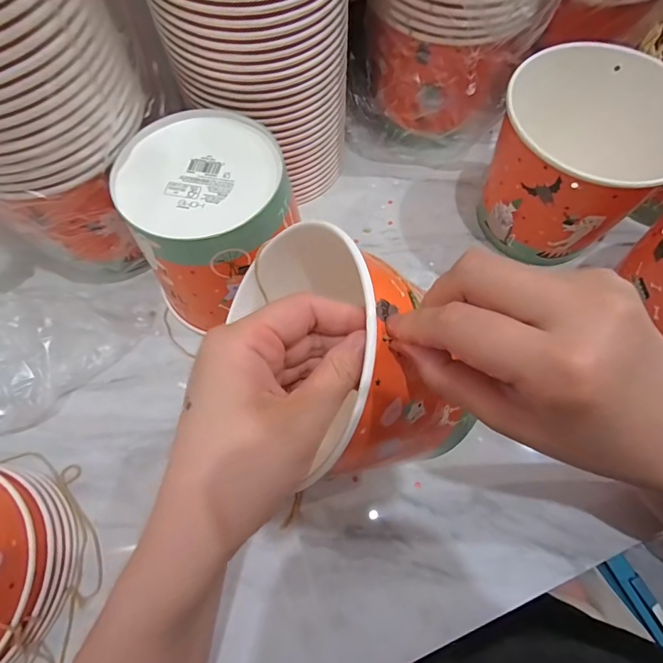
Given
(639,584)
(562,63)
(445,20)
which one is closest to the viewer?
(445,20)

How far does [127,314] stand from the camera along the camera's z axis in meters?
0.394

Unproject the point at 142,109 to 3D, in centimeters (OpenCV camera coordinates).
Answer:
(-15.4, -18.0, 33.5)

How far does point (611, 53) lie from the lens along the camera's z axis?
372 millimetres

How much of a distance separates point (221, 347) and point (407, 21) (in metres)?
0.369

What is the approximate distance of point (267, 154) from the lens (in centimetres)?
32.1

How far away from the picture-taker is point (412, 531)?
0.325m

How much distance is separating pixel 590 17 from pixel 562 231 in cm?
22.5

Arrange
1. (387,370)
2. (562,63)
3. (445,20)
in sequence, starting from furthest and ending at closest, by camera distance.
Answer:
(562,63), (445,20), (387,370)

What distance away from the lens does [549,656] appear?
0.827 ft

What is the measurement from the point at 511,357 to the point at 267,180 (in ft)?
0.793

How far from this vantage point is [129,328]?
39.5 cm

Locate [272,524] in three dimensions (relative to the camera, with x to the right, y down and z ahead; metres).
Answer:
(-0.049, 0.162, 0.325)

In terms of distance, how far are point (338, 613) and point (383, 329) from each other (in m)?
0.251

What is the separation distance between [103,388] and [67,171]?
0.635 feet

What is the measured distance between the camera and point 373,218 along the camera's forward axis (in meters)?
0.459

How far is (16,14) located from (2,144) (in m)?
0.075

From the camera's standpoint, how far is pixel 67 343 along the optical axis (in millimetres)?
383

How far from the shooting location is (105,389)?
1.251 feet

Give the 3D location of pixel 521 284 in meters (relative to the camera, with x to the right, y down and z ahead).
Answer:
(0.070, -0.017, 0.145)

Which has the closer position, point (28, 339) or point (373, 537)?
point (373, 537)

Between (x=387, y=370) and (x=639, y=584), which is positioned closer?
(x=387, y=370)

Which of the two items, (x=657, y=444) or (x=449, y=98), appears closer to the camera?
(x=657, y=444)
